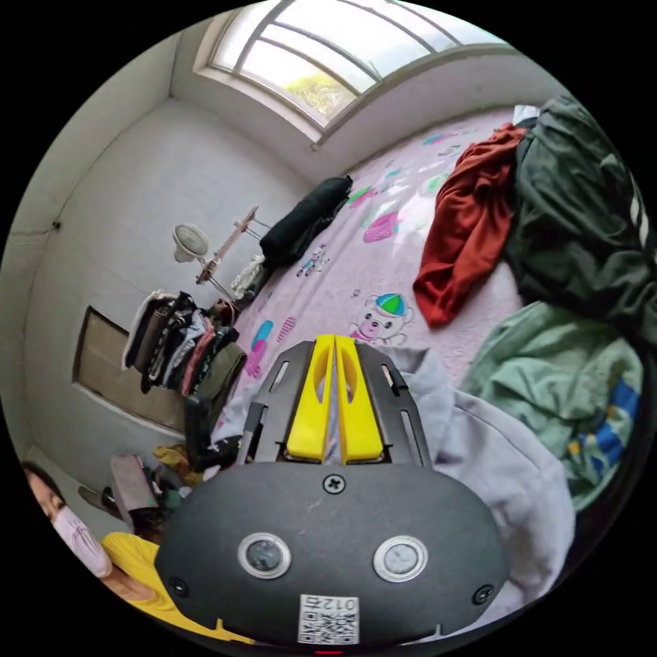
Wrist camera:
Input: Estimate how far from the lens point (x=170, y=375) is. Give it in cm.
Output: 67.4cm
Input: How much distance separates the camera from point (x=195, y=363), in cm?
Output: 74.0cm
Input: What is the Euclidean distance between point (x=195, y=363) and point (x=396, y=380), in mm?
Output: 928mm
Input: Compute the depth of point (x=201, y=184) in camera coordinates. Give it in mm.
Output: 1227mm
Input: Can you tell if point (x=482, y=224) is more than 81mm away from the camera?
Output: Yep
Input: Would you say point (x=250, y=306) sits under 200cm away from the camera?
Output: Yep
